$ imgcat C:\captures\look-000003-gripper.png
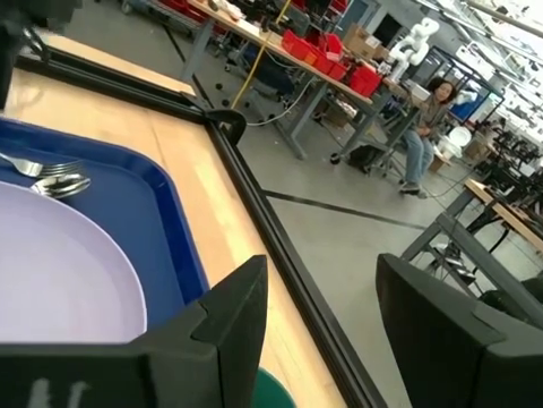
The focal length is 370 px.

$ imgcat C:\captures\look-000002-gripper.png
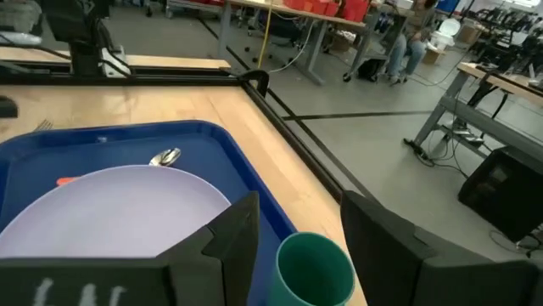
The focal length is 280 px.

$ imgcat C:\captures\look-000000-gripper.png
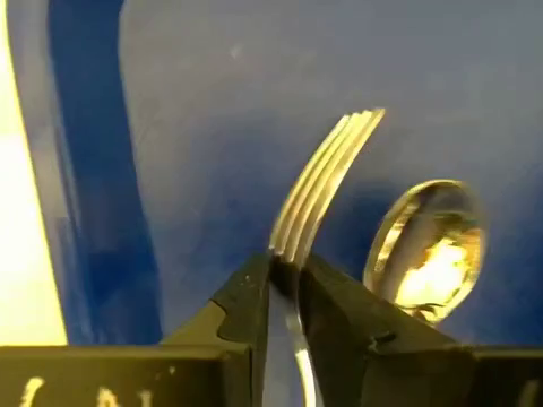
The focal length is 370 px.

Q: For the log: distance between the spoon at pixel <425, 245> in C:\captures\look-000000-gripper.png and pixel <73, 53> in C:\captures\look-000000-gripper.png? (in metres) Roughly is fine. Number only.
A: 0.1
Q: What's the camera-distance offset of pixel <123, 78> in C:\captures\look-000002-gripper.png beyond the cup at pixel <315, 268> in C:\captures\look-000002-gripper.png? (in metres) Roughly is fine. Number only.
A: 0.3
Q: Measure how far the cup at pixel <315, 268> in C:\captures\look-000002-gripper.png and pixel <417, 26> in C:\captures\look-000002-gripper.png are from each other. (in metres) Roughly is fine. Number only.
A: 4.0
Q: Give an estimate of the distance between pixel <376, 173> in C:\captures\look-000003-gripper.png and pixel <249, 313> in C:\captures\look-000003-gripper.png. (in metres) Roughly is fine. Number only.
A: 4.5
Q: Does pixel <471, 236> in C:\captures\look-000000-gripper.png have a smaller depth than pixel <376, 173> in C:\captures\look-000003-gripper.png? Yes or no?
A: yes
